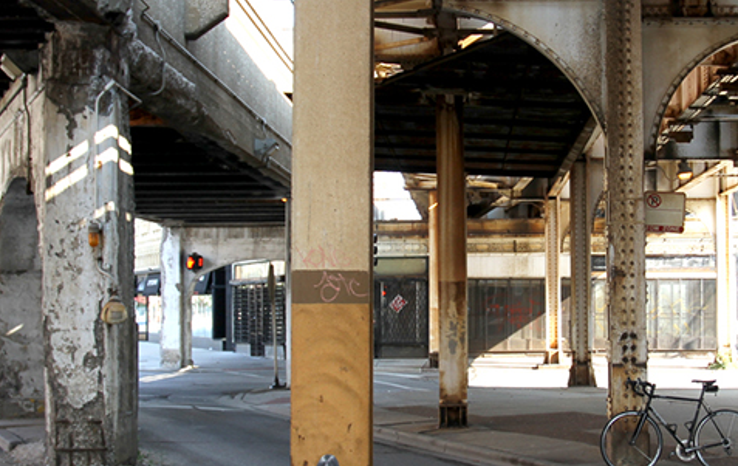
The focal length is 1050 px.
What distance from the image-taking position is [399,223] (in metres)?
43.9

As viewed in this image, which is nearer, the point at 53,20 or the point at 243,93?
the point at 53,20

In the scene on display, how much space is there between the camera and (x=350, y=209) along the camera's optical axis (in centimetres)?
657

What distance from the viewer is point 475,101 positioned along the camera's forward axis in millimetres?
20971

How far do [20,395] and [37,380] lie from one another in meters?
0.38

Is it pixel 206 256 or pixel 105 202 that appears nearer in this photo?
pixel 105 202

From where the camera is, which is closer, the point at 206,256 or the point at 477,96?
the point at 477,96

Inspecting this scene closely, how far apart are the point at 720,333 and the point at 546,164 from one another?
37.1 ft

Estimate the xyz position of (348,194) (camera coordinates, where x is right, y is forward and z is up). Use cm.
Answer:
(-12, 658, 24)

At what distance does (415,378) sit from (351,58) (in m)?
27.0

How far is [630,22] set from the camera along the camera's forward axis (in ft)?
43.6

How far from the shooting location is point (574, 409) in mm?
21025

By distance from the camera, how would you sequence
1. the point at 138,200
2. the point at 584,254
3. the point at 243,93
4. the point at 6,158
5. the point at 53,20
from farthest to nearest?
the point at 138,200 > the point at 584,254 > the point at 243,93 > the point at 6,158 > the point at 53,20

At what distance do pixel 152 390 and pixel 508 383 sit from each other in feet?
32.2

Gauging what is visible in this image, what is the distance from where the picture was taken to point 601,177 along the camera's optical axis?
30086 mm

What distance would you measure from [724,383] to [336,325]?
2393 cm

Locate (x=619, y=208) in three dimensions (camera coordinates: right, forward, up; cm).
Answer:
(318, 1308, 31)

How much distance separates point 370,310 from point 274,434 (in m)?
12.4

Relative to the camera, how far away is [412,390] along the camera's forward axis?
90.2 feet

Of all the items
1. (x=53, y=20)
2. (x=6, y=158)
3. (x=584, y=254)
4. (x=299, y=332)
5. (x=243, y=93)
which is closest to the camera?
(x=299, y=332)

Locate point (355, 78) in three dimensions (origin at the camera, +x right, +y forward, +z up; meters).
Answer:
(-0.08, 6.67, 0.98)

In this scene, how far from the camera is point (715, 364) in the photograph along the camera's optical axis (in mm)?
34501

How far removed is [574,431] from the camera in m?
17.2
